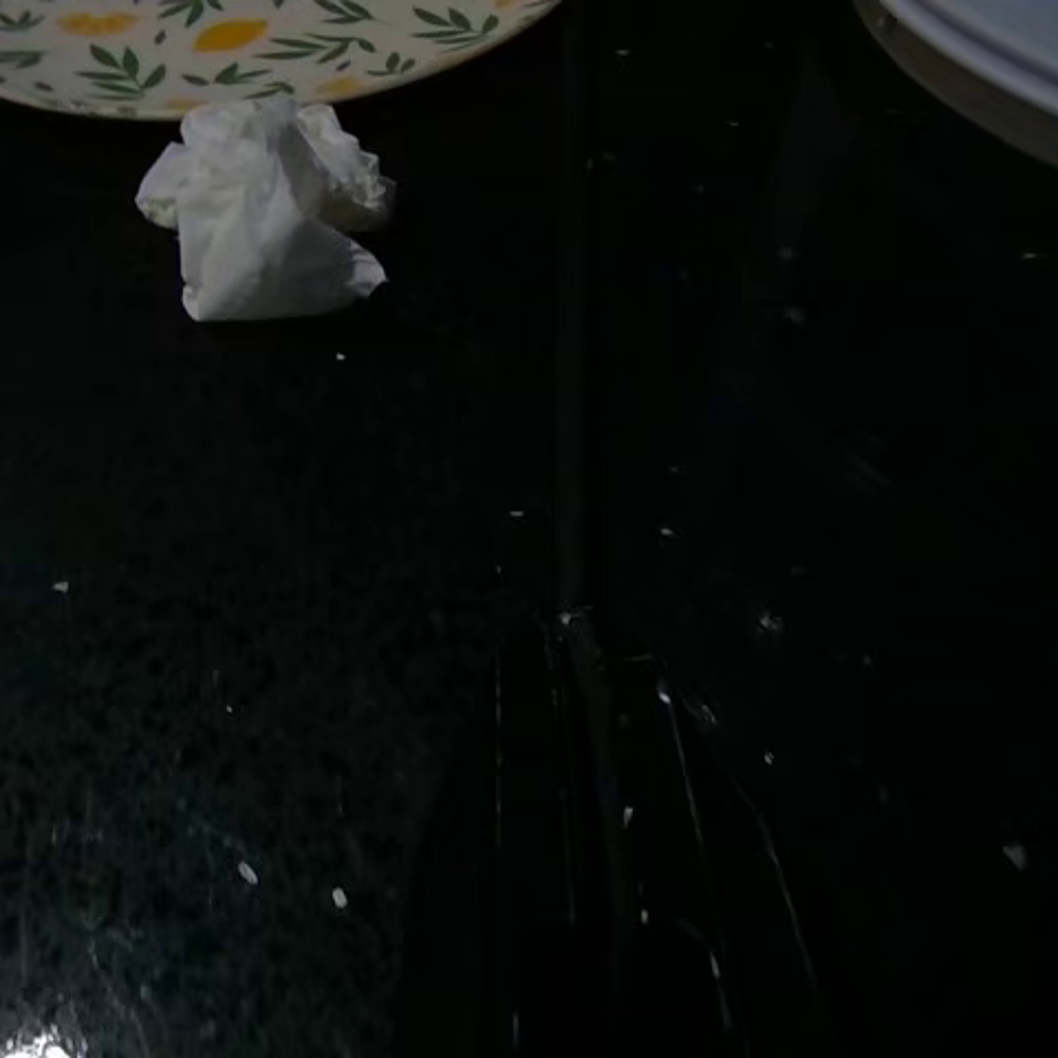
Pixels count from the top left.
the crumpled tissue width across (cm): 5
the crumpled tissue distance from lens (cm): 16
camera range to the patterned plate (cm): 24
